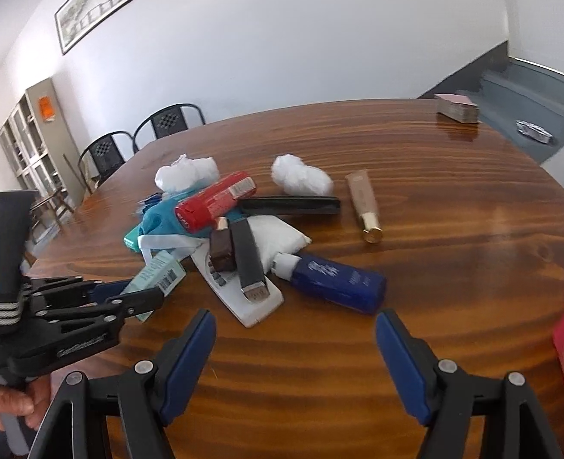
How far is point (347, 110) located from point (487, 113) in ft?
3.708

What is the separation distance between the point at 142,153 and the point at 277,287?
0.704 m

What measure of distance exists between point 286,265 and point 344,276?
0.046m

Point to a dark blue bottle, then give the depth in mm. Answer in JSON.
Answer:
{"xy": [339, 283], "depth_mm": 178}

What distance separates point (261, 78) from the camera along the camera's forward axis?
1.668m

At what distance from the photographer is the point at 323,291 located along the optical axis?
0.604ft

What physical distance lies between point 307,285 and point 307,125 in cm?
43.5

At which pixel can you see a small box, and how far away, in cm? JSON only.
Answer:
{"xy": [457, 109], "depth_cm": 43.2}

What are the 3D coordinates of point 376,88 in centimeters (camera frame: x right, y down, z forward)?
(63.6, -98.2, 156.7)

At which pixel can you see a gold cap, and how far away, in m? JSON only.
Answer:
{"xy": [372, 231], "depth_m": 0.222}

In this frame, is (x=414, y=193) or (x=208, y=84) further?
(x=208, y=84)

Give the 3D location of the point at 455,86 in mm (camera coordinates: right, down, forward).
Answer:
(1211, -1044, 1379)

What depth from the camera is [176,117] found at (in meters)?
1.786

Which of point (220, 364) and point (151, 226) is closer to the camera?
point (220, 364)

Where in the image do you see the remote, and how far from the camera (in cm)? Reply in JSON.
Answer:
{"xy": [253, 307], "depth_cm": 18.4}

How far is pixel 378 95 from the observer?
5.236ft

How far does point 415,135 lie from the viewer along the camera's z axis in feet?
1.334

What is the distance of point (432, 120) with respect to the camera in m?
0.465

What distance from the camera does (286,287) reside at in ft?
0.690

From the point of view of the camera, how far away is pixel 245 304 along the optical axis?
7.37 inches
